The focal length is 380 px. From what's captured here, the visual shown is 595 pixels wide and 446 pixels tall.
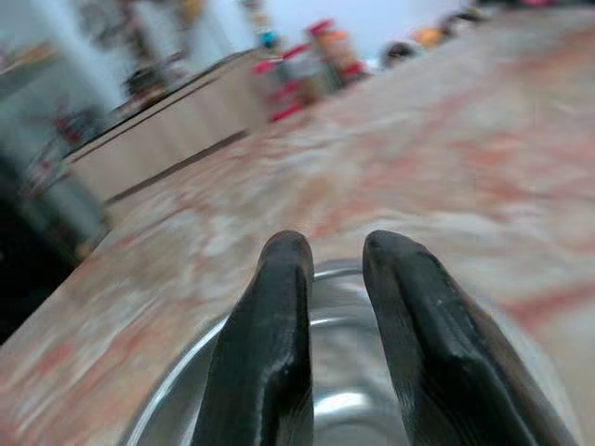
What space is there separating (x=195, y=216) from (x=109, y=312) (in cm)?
18.9

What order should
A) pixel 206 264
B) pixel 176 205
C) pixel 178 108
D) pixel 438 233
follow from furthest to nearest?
pixel 178 108 → pixel 176 205 → pixel 206 264 → pixel 438 233

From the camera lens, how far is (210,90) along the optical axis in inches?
39.08

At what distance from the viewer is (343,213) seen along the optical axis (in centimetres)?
36.0

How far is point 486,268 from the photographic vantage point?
0.223 meters

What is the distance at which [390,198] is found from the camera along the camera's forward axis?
1.121 ft

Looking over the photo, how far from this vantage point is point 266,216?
440 mm

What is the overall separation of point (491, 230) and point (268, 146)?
0.542 meters

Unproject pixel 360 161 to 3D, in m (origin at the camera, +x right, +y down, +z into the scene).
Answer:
(0.075, -0.067, 0.447)

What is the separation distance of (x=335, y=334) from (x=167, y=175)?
1057 mm

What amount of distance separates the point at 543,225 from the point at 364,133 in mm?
323

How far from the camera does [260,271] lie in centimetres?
7.5

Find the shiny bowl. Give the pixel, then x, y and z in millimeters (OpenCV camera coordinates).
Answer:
(335, 409), at (17, 87, 168)

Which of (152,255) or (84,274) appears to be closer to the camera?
(152,255)

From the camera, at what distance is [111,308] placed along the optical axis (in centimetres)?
43.4

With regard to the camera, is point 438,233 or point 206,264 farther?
point 206,264

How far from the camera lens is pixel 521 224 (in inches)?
9.44

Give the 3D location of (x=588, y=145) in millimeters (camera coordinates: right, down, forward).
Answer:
(216, -53, 275)
